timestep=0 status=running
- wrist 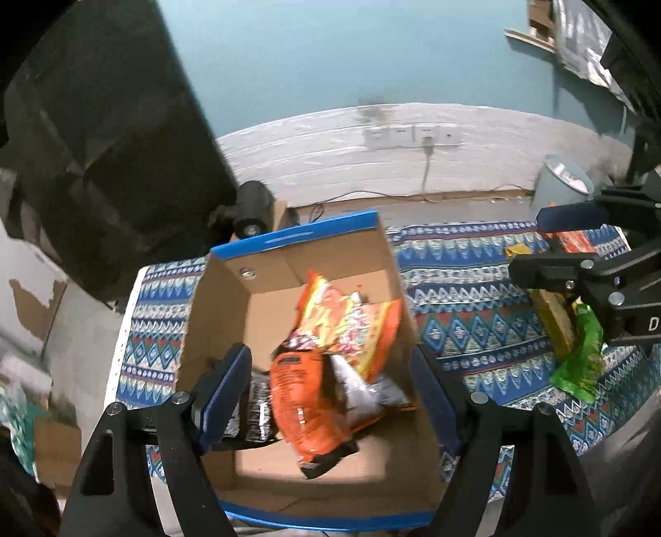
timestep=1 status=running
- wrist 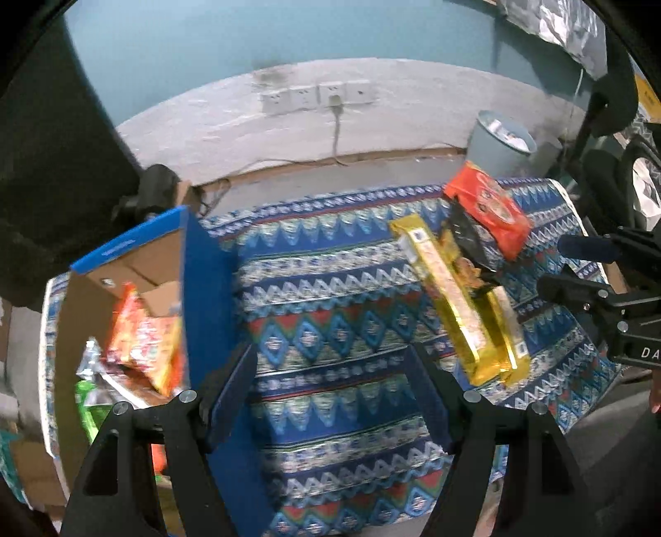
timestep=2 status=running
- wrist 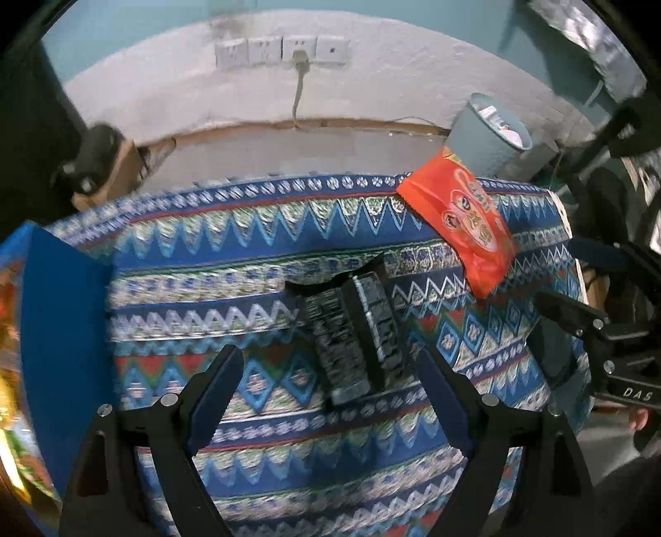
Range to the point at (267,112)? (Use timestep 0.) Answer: Estimated at 67.0 centimeters.
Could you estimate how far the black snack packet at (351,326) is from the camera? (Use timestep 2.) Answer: The black snack packet at (351,326) sits about 18.1 centimeters away.
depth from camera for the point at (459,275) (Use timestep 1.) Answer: Depth: 25.6 centimeters.
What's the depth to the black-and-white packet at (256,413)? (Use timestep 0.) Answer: About 24.1 centimeters.
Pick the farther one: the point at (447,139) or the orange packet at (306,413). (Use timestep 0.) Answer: the point at (447,139)
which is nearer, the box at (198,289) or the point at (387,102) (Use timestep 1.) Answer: The box at (198,289), it seems.
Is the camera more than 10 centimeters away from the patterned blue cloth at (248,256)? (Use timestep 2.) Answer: yes
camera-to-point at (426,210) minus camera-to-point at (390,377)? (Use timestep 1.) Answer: About 7.4 centimeters further away.
